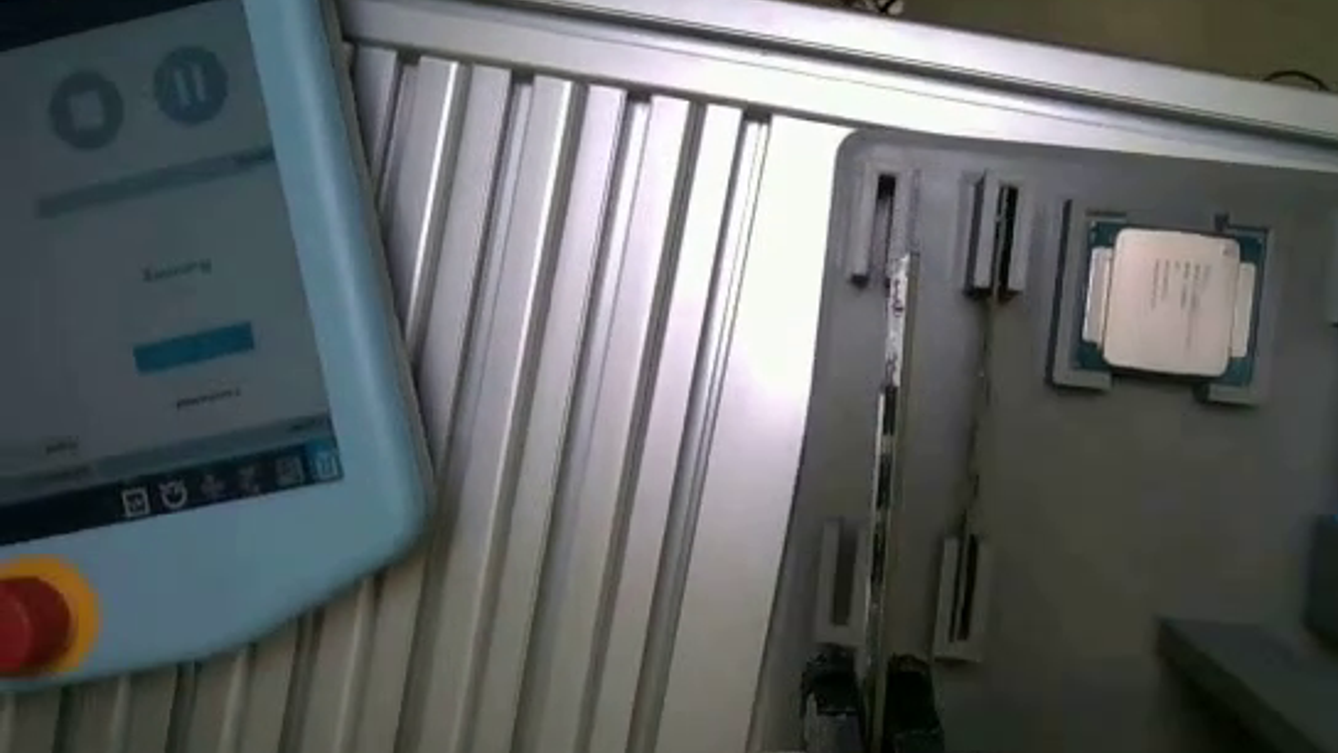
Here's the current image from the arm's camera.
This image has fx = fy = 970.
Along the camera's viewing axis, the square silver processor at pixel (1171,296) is 286 mm out.
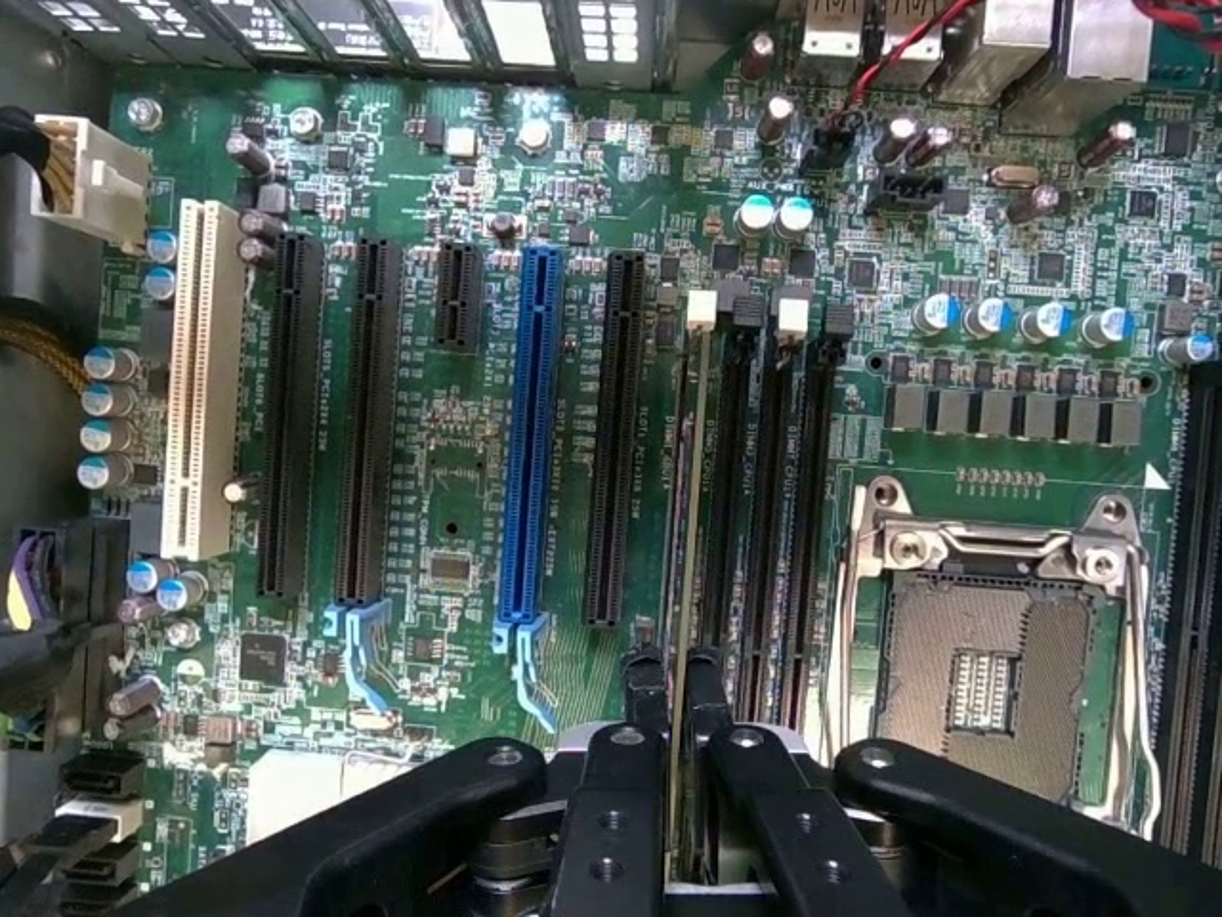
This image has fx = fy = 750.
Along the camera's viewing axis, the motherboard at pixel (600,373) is 186 mm out.
